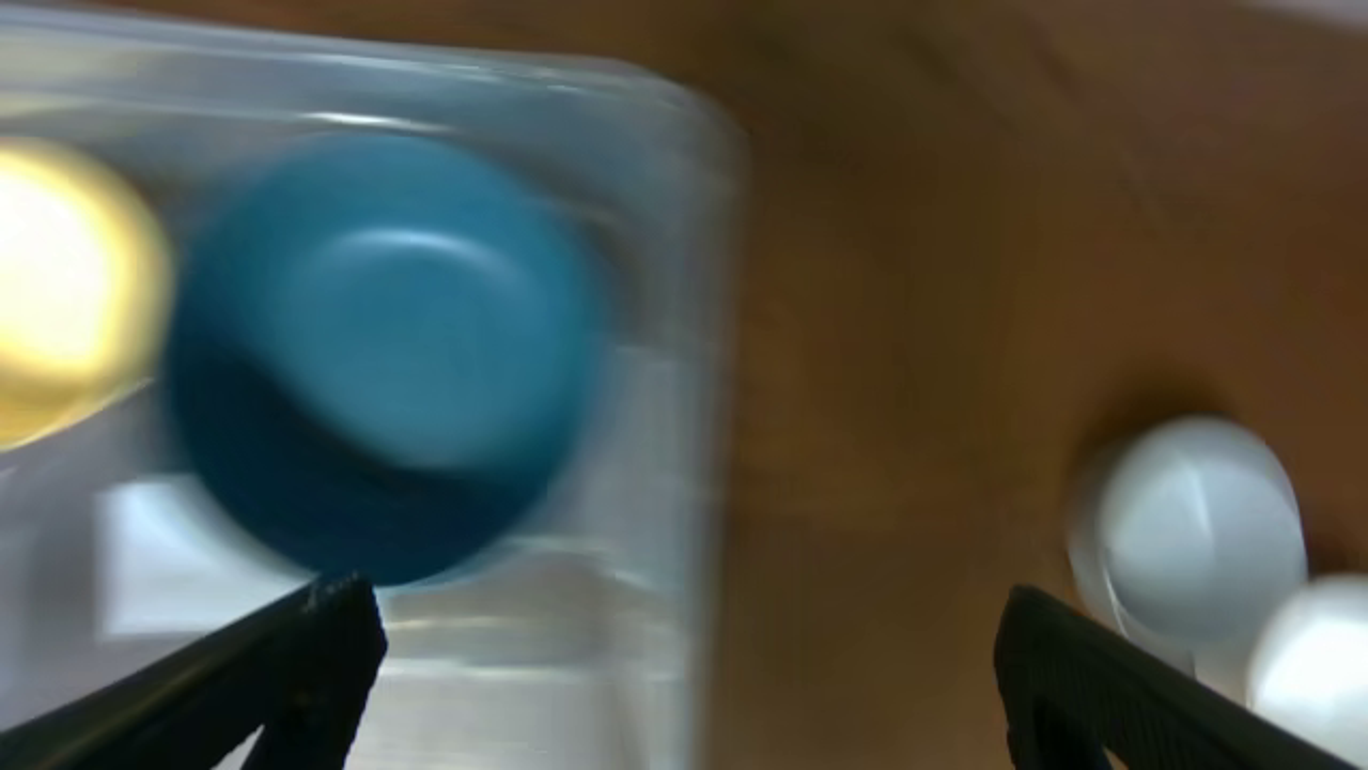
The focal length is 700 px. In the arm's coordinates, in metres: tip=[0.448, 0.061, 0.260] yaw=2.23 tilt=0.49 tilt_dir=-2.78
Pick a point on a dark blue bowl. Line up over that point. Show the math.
Dark blue bowl: pixel (387, 343)
Where the gripper would land: (601, 468)
Offset right in the image: about -0.100 m
Offset up in the image: about 0.061 m
Image right, in the arm's axes = (cos(yaw), sin(yaw)) = (cos(2.23), sin(2.23)) = (-0.612, 0.790)
Image up, in the arm's axes = (-sin(yaw), cos(yaw)) = (-0.790, -0.612)
Move = offset right * image right + offset up * image up = -0.100 * (-0.612, 0.790) + 0.061 * (-0.790, -0.612) = (0.013, -0.116) m
Goal = tip + move = (0.448, 0.061) + (0.013, -0.116) = (0.461, -0.055) m
Length of the move = sqrt(0.013^2 + (-0.116)^2) = 0.117 m
Lined up already (within 0.02 m)? 0.117 >= 0.02, so no
